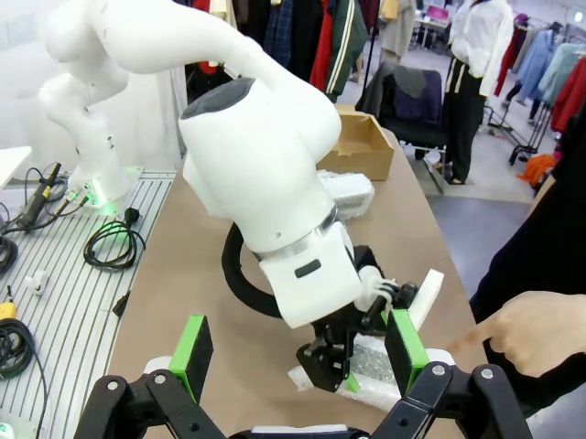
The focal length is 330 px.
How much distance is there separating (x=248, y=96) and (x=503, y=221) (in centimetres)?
247.5

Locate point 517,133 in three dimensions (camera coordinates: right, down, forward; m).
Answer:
(2.539, -1.071, 3.083)

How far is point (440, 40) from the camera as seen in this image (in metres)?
4.526

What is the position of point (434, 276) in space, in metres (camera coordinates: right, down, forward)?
(0.117, 0.041, 0.259)

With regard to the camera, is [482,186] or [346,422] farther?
[482,186]

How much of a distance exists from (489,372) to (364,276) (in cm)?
18.9

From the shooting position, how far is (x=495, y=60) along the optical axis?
65.34 inches

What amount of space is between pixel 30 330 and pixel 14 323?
45mm

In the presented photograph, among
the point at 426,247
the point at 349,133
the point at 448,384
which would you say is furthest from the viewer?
the point at 349,133

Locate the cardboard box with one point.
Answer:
(362, 151)

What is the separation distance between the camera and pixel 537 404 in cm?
48.0

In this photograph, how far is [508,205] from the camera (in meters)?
2.284

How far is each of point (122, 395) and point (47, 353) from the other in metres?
0.679

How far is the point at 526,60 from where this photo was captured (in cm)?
237.2

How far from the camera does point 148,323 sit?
1.572 feet

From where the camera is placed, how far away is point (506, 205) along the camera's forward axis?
2282 mm

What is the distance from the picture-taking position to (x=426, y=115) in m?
2.318

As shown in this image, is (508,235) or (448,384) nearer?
(448,384)
